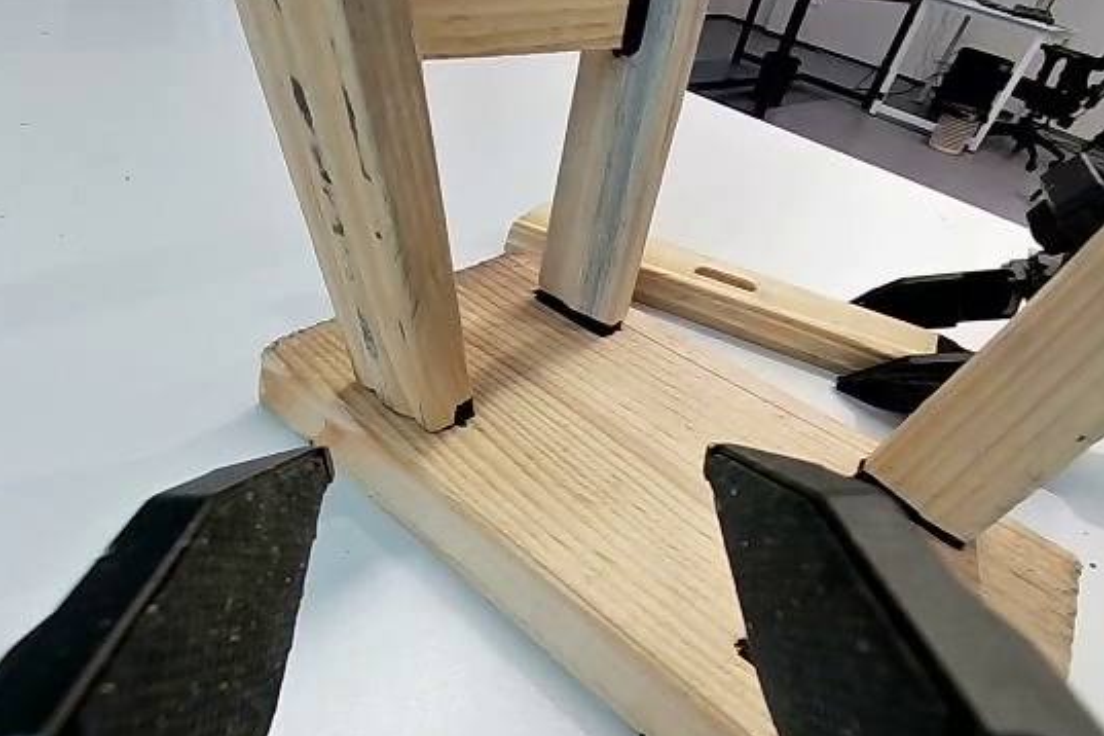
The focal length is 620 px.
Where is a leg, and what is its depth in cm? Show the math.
Position in the image: (626, 95)
Edges: (575, 87), (677, 111)
Apparent size = √((677 - 575)² + (111 - 87)²) = 105 px
Physical size ≈ 3.7 cm
Distance from the camera = focal length · physical size / apparent size = 620 · 3.7 / 105 = 21.8 cm
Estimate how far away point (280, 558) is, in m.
0.083
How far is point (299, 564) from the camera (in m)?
0.089
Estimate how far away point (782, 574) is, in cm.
7.4
